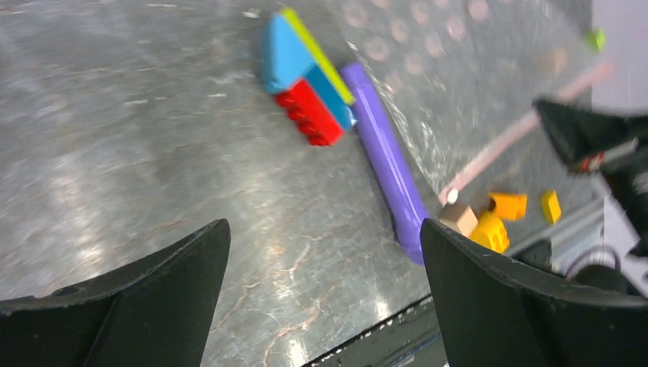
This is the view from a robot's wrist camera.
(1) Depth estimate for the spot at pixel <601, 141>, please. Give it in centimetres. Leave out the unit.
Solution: 34.8
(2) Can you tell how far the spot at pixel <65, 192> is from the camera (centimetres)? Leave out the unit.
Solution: 23.5
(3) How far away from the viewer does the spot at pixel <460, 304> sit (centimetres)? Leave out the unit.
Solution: 10.4
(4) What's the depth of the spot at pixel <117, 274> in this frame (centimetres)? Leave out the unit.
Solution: 8.5
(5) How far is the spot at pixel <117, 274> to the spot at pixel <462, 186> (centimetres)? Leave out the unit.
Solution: 42.8
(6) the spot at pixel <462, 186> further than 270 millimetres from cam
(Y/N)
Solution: Y
